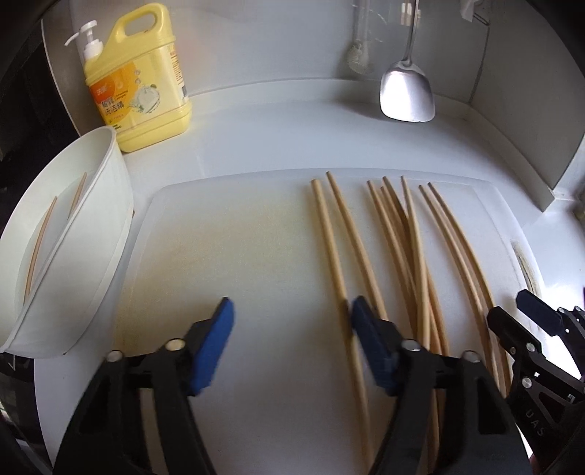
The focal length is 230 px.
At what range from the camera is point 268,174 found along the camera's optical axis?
0.192 meters

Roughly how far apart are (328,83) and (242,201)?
271 mm

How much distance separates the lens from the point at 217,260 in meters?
0.146

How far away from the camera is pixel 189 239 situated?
157 millimetres

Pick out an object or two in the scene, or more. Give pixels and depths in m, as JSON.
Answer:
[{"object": "white cutting board", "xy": [227, 234], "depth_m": 0.158}]

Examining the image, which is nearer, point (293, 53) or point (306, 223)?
point (306, 223)

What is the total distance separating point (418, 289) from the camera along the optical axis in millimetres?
122

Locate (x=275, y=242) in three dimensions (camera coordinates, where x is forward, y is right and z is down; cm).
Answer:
(15.2, -1.2, -0.1)

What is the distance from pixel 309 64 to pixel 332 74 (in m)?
0.042

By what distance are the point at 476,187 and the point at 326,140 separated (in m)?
0.187

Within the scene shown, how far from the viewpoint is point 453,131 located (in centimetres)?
27.9

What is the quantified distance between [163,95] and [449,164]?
38.2 centimetres

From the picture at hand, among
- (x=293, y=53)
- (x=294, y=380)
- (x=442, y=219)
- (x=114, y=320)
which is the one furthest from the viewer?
(x=293, y=53)

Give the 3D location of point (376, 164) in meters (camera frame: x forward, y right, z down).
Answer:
(0.213, 0.087, -0.084)

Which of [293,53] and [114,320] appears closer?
[114,320]

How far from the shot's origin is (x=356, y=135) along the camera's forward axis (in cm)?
24.7

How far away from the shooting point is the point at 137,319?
12.3 cm

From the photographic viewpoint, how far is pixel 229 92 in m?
0.289
